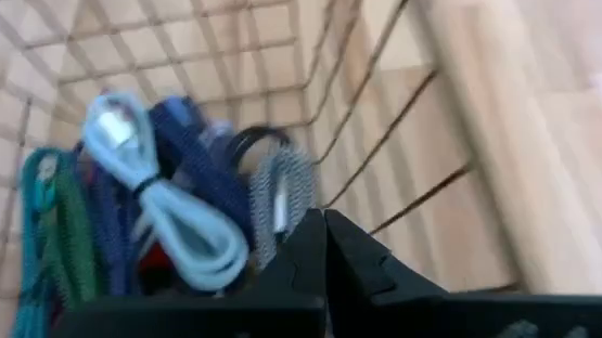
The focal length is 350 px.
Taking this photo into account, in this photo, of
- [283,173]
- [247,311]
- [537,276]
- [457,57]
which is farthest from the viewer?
[457,57]

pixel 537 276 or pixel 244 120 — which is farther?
pixel 244 120

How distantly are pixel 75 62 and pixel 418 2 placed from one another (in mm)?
260

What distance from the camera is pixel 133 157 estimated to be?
0.160m

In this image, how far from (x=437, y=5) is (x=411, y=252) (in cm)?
17.9

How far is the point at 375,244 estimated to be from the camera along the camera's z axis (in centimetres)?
8.1

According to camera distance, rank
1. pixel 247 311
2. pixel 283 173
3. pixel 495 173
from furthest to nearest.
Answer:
1. pixel 495 173
2. pixel 283 173
3. pixel 247 311

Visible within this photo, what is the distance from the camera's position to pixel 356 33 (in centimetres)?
25.2

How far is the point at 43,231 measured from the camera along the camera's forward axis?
0.555 ft

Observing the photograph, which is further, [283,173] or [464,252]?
[464,252]

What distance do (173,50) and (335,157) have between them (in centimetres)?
14.7

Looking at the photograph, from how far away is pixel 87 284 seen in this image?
0.154 metres

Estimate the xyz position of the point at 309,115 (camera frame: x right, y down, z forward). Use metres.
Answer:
(0.006, -0.035, 0.232)

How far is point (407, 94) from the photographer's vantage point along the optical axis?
233 mm

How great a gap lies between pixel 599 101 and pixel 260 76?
0.708 feet

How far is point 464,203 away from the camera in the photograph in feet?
0.676

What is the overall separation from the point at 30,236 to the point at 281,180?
0.130 meters

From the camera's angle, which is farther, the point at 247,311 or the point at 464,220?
the point at 464,220

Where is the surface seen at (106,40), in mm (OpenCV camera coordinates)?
(-150, -99, 265)

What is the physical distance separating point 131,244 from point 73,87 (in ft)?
0.529

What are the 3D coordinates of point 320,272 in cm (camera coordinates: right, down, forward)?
(0.4, 2.0, 6.8)

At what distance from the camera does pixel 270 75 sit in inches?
9.63

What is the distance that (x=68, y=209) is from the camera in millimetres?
168
